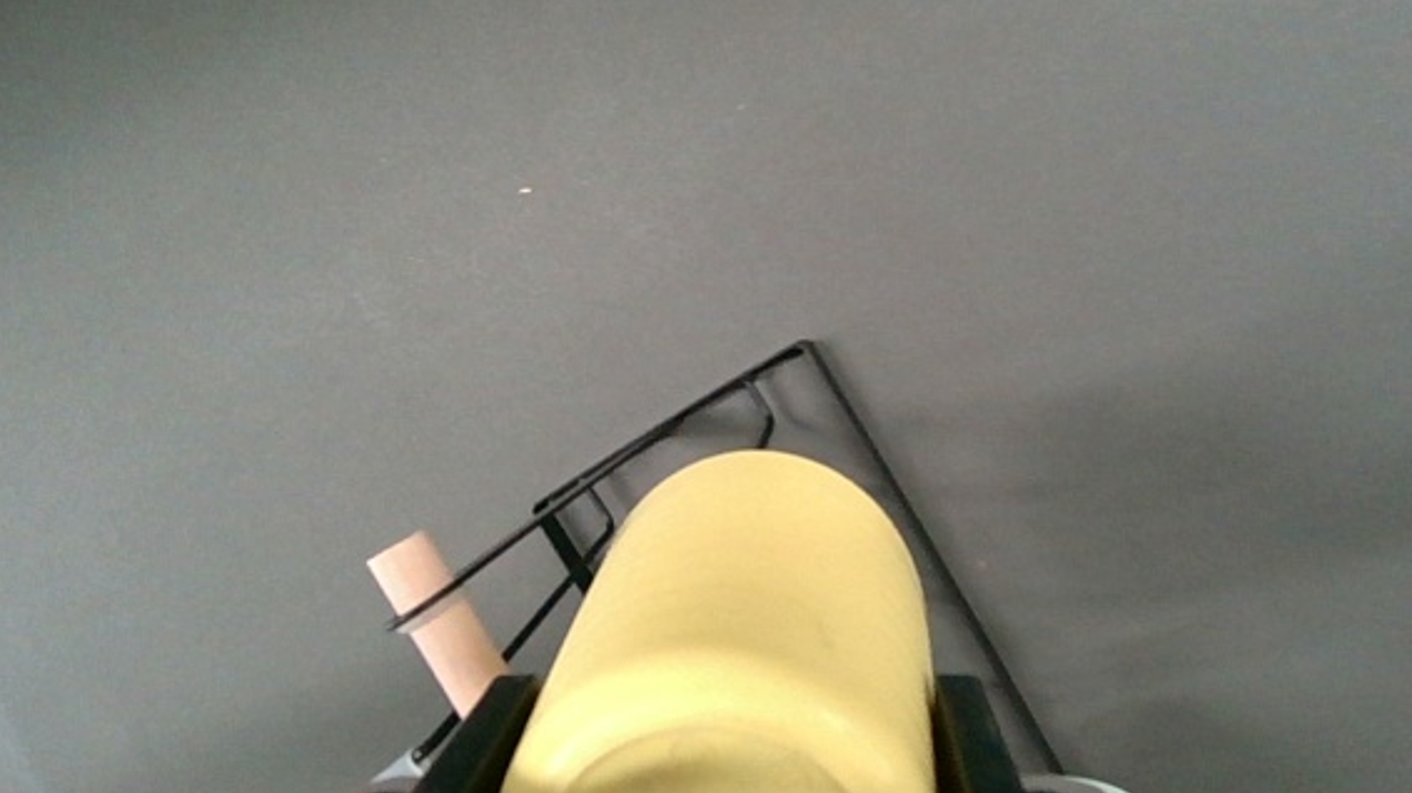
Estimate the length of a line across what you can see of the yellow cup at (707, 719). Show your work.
Physical size ~ 5.5 cm
Endpoints: (530, 719), (929, 719)
Size in the image = 929 - 530 = 399 px
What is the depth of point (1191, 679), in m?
0.36
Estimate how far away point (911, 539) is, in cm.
36.9
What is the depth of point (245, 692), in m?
0.44
